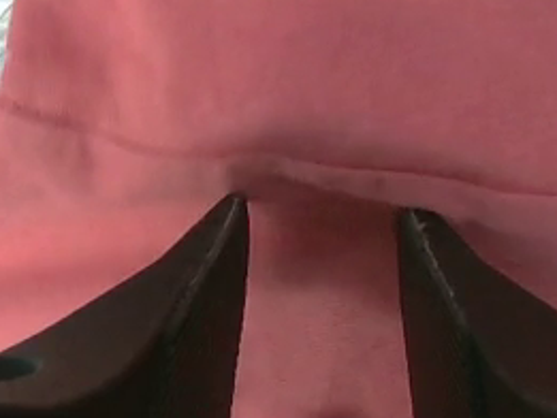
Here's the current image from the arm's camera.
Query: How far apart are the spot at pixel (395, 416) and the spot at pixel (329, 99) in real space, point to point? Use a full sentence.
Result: Between the spot at pixel (395, 416) and the spot at pixel (329, 99), the distance is 64 millimetres.
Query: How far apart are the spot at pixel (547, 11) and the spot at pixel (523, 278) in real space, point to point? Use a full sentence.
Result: Between the spot at pixel (547, 11) and the spot at pixel (523, 278), the distance is 47 millimetres.
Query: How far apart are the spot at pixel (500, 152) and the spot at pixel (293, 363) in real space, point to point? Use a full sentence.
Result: Between the spot at pixel (500, 152) and the spot at pixel (293, 363), the distance is 60 millimetres.
